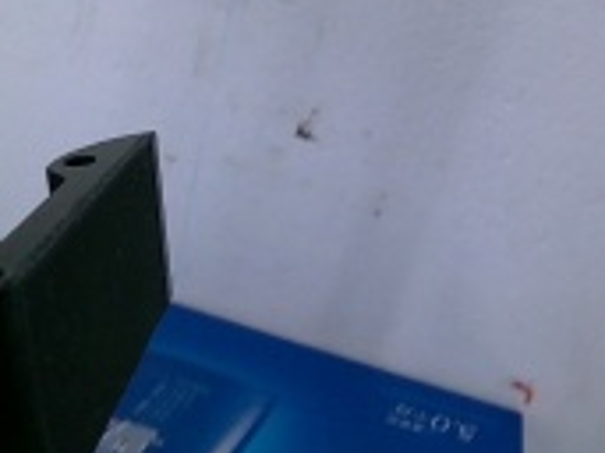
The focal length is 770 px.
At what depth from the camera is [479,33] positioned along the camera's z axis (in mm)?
274

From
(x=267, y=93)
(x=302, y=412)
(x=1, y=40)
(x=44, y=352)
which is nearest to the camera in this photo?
(x=44, y=352)

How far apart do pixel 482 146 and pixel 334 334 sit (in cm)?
9.8

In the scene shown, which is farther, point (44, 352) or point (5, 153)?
point (5, 153)

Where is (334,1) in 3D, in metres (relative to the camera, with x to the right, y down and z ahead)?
(0.013, -0.085, 0.284)

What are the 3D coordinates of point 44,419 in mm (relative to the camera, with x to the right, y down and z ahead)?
(-24, 18, 77)

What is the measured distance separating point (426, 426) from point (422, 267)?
6.0 centimetres

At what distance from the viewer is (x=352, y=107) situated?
29.2 cm

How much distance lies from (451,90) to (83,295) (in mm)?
219

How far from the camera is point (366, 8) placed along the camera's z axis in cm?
28.2

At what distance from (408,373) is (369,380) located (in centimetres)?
1.8

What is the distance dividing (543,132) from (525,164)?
14 millimetres

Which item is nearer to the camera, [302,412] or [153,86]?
[302,412]

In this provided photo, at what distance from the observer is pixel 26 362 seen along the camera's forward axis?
0.246ft

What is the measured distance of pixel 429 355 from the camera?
309mm

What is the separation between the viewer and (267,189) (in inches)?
12.15

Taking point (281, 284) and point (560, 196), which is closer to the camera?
point (560, 196)

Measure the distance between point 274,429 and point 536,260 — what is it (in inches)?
4.54

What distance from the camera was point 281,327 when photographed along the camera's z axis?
1.055 feet

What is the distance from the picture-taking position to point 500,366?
0.994 ft

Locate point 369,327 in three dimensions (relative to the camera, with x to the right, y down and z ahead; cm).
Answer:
(2.8, 4.0, 31.2)

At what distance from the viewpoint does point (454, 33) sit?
0.276 meters

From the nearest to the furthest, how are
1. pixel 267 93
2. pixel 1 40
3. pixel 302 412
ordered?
pixel 302 412
pixel 267 93
pixel 1 40
